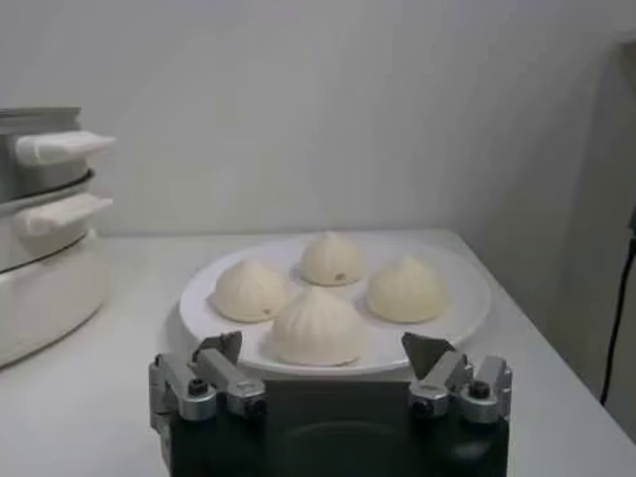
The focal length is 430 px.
> How far is the white plate located at [461, 311] from where the picture was taken, in millimetres? Answer in a sentence.
The range from the camera to the white plate located at [461, 311] is 407 mm.
> I want to know how far the white plate located at [461, 311] is from the spot at [328, 440]. (Unit: millimetres) Answer in a sentence.
The estimated distance from the spot at [328, 440] to the white plate located at [461, 311] is 301 mm.
> For the spot at [86, 401] and the spot at [545, 428], whose distance to the camera is larger? Answer in a sentence.
Of the spot at [86, 401] and the spot at [545, 428], the more remote from the camera is the spot at [86, 401].
> What is the distance between the camera and the spot at [402, 410], in millimetres? Answer in a sentence.
By my estimate, the spot at [402, 410] is 154 mm from the camera.
> Estimate the camera's range to the spot at [409, 259]. (Unit: millimetres) Answer in a sentence.
The z-distance from the camera to the spot at [409, 259] is 416 mm.
> When you look at this picture and think about how far things are from the camera, which would you say is nearer, the spot at [328, 440] or the spot at [135, 329]? Answer in a sentence.
When the spot at [328, 440] and the spot at [135, 329] are compared by distance to the camera, the closer is the spot at [328, 440].
> Camera distance of the spot at [390, 453], in millimetres? Answer in a sentence.
The spot at [390, 453] has a depth from the camera of 132 mm.
